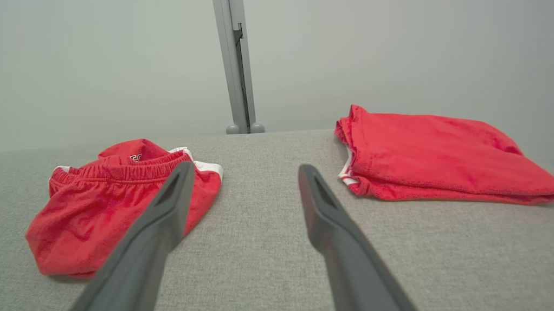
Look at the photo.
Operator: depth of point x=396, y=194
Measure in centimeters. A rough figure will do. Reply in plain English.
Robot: Point x=396, y=194 has a depth from the camera of 28 centimeters.
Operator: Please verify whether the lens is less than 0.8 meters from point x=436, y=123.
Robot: yes
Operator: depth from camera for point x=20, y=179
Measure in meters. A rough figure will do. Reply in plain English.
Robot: The z-distance from the camera to point x=20, y=179 is 0.36 meters.
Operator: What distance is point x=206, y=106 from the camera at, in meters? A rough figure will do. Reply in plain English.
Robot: Point x=206, y=106 is at a depth of 0.70 meters.
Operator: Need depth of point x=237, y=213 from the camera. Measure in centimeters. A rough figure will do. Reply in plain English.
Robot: Point x=237, y=213 appears at a camera distance of 27 centimeters.
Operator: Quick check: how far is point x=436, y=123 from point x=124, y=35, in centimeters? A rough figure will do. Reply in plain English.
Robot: Between point x=436, y=123 and point x=124, y=35, the distance is 67 centimeters.
